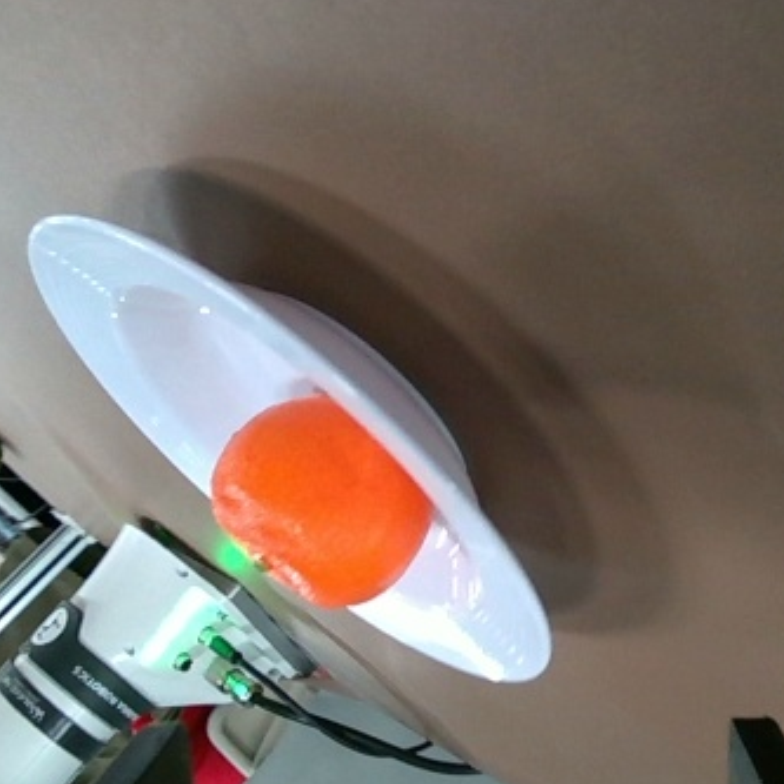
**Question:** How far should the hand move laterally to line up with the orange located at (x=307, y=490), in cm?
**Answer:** left: 5.4 cm

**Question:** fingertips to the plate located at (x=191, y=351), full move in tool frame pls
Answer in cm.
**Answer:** left: 10.8 cm, up: 5.8 cm, forward: 17.4 cm

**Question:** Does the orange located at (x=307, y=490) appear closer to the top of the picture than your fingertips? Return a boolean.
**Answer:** true

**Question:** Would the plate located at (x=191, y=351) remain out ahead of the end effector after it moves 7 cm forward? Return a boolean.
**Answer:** true

